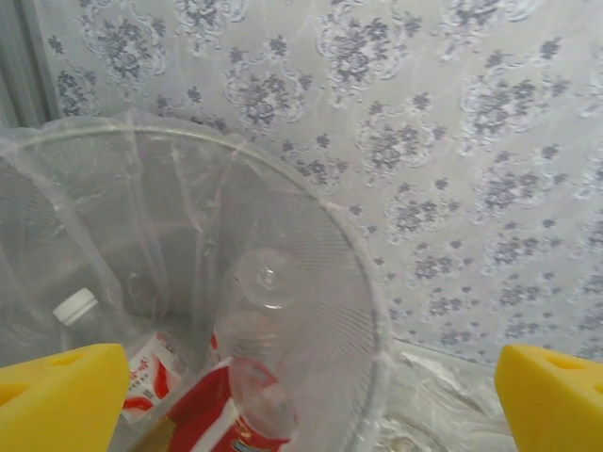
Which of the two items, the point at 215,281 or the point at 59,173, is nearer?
the point at 59,173

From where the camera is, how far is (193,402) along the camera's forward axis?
0.855 ft

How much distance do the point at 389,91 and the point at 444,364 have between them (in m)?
0.425

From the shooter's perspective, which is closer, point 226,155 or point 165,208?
point 226,155

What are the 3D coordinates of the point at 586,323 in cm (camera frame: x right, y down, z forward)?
(35.4, 12.2, 46.1)

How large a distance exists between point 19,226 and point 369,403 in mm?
232

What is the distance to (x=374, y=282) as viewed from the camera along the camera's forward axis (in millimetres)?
237

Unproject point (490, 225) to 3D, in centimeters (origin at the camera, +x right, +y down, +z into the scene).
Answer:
(18.4, -0.1, 36.7)

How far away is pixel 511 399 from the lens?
8.7 centimetres

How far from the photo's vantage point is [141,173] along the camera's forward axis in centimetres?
27.2

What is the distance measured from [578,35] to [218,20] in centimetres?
24.2

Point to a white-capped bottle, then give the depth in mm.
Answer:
[80, 309], 305 mm

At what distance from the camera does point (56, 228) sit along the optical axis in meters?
0.251

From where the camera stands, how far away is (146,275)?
1.164ft

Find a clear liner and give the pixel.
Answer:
(311, 245)

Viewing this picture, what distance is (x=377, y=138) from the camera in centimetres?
31.5

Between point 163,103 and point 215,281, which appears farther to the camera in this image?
point 215,281

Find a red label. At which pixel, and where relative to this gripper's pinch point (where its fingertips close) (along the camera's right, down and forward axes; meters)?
(205, 409), offset (-0.069, 0.089, 0.156)

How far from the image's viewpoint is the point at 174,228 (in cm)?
32.1

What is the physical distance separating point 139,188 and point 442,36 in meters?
0.242
